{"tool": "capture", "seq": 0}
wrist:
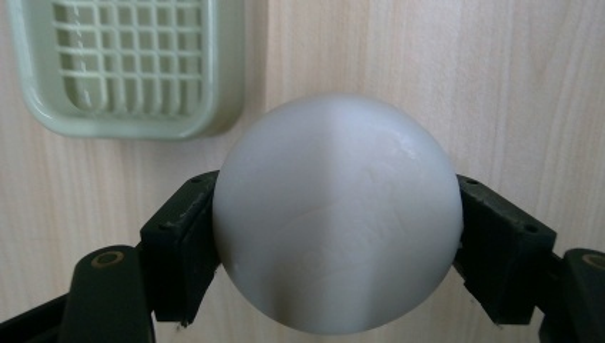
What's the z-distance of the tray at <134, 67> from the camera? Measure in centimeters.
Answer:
Approximately 13.6 cm.
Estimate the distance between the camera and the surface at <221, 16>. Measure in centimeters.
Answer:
It's 11.7 cm away.
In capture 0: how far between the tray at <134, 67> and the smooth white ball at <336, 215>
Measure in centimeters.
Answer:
11.9 cm
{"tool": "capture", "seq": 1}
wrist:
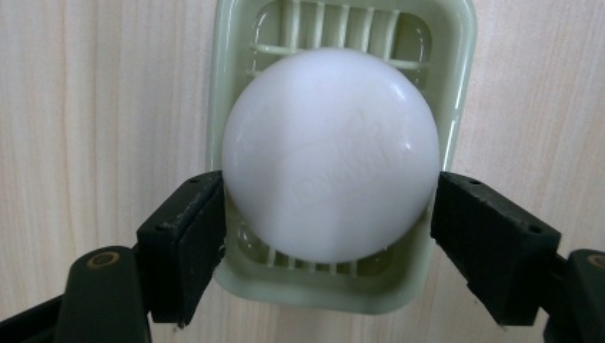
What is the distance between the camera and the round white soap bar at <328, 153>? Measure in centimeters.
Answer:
8.7 cm.
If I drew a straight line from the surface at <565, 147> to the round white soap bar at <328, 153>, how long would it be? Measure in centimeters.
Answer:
Around 11.9 cm.
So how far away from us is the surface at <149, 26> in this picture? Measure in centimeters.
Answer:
The camera is 13.4 cm from the surface at <149, 26>.
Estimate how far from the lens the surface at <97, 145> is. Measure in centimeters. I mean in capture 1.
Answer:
It's roughly 14.6 cm from the lens.
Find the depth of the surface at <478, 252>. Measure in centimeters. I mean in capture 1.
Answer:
It's about 7.7 cm away.
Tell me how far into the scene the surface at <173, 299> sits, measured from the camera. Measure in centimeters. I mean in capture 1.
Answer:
Its depth is about 6.8 cm.
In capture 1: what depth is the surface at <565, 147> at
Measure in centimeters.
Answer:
About 13.6 cm from the camera.
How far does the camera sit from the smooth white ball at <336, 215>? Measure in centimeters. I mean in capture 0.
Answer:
About 7.1 cm from the camera.
